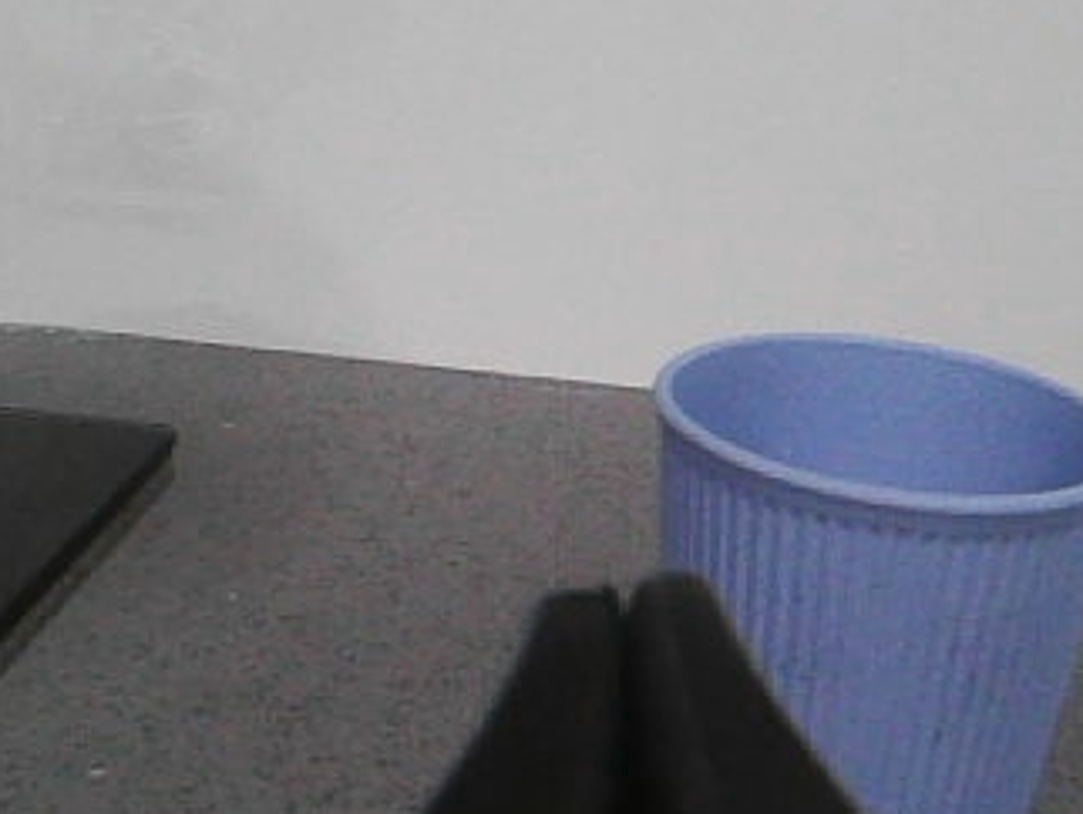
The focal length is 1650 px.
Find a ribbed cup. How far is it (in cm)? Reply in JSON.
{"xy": [896, 600], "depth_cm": 25.6}
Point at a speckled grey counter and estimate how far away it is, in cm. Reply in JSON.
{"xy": [331, 664], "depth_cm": 40.0}
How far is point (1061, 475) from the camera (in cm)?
29.9
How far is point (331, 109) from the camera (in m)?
0.59
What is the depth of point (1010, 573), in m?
0.26
